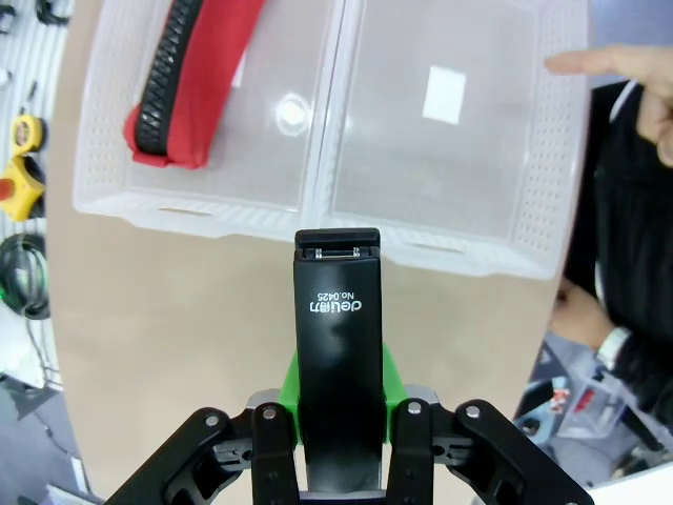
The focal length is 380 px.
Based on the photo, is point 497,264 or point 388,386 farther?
point 497,264

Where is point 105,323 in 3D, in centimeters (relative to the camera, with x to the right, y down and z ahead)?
(-27.1, 7.5, 38.9)

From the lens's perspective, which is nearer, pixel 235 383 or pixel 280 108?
pixel 280 108

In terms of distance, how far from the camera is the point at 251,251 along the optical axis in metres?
0.369

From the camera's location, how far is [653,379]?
309 millimetres

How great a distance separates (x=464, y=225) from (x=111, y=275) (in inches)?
14.88

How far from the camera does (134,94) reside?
1.062 ft

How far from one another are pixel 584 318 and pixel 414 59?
1.233 ft

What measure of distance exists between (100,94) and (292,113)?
0.182m

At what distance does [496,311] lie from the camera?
38.4 centimetres

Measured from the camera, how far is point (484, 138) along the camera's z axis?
0.340 meters

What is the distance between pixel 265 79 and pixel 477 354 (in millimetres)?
359

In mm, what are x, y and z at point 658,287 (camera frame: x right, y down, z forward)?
(335, 29, 296)

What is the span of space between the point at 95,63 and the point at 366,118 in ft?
0.835

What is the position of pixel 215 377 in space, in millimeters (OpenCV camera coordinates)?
(-137, 132, 403)

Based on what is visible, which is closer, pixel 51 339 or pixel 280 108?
pixel 280 108

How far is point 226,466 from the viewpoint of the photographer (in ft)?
0.321

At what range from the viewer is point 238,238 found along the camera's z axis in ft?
1.200

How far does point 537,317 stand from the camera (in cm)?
38.6

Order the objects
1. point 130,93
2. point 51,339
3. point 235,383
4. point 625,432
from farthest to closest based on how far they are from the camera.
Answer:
point 625,432 → point 51,339 → point 235,383 → point 130,93

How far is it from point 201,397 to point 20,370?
47.6 centimetres

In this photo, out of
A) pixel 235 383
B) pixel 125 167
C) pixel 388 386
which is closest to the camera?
pixel 388 386

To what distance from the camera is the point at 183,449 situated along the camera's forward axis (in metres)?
0.086
